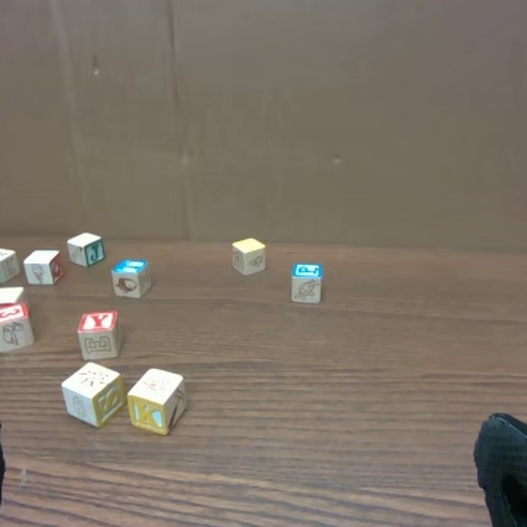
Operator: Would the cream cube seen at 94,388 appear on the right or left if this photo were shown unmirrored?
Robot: Left
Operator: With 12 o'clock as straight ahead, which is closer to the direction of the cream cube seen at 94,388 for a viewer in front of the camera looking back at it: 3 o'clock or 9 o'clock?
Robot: 3 o'clock
